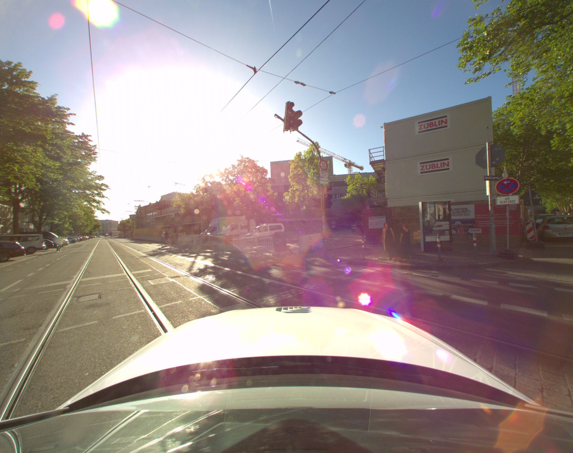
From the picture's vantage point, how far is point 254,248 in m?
17.3

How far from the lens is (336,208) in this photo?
6258 cm

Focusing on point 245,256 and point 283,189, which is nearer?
point 245,256

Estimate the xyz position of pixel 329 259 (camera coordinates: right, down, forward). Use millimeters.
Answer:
(1876, 1609, 10293)

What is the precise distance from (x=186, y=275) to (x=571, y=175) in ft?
206

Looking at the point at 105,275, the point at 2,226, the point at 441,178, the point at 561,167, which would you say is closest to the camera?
the point at 105,275

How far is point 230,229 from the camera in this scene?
2694cm

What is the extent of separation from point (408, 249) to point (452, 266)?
425 centimetres

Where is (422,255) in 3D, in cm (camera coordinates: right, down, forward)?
(556, 127, 902)

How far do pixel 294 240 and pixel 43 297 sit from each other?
55.5 feet

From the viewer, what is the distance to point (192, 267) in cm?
945

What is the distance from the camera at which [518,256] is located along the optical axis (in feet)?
25.8

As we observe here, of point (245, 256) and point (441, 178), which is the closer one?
point (245, 256)

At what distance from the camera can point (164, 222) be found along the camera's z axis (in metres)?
60.9

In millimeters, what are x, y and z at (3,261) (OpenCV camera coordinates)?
(-21273, 2642, 15877)

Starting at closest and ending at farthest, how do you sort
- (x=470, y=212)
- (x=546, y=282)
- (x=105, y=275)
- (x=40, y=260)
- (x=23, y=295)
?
(x=546, y=282), (x=23, y=295), (x=105, y=275), (x=470, y=212), (x=40, y=260)

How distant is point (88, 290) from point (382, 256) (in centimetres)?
1010

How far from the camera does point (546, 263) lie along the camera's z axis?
6.88 metres

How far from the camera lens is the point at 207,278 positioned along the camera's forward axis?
732cm

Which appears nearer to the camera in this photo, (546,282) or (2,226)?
(546,282)

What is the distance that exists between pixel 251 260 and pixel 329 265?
436cm

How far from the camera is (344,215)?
5535 centimetres

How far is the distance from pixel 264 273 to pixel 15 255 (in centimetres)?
2216
